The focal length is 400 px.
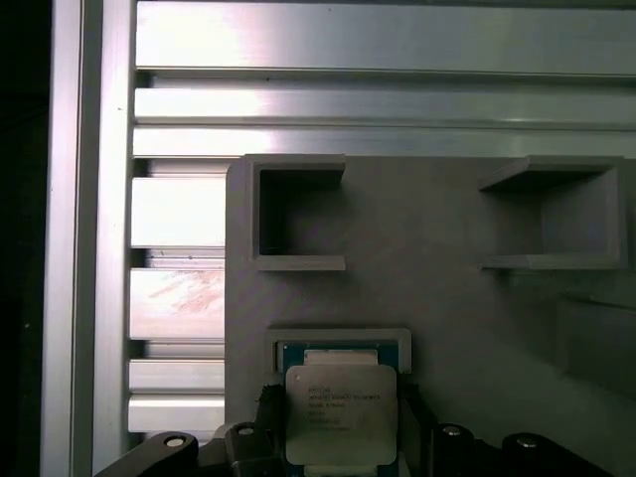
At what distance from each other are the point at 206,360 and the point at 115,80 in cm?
13.0

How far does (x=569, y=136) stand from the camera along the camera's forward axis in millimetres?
177

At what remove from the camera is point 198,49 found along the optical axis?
174mm

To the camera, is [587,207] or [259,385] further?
[259,385]

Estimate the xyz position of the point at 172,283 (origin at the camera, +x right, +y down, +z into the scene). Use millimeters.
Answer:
(-63, 17, 172)

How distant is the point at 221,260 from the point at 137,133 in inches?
2.67

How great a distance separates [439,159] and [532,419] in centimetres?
11.8

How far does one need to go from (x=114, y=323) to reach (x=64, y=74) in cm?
11.2

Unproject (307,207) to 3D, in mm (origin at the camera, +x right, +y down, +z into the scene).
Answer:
(-4, -16, 168)

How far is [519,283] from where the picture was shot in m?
0.17

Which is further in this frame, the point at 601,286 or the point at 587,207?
the point at 601,286

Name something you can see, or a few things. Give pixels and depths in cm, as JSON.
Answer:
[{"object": "cpu", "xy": [342, 411], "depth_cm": 14.8}, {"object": "shallow blue-edged pocket", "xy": [338, 348], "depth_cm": 15.4}]

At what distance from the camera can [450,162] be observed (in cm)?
16.8

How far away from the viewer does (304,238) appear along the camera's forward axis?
16.7cm

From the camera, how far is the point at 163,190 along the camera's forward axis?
17.3cm

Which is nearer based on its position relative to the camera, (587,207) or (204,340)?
(587,207)

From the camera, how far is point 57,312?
6.68 inches

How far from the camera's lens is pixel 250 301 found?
16.6cm
